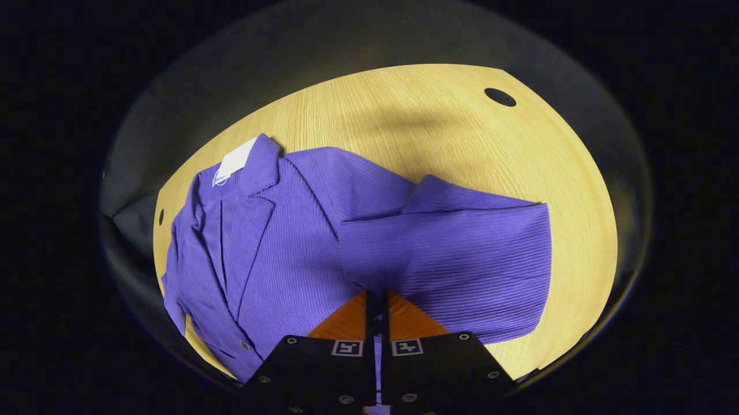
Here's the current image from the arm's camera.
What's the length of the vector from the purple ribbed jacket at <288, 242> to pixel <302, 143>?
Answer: 136 millimetres
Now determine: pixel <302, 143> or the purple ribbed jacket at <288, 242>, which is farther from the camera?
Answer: pixel <302, 143>
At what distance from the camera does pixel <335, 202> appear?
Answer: 163 millimetres
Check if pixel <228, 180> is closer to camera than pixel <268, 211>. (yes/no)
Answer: no
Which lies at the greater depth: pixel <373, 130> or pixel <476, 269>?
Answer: pixel <373, 130>
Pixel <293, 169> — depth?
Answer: 181 millimetres
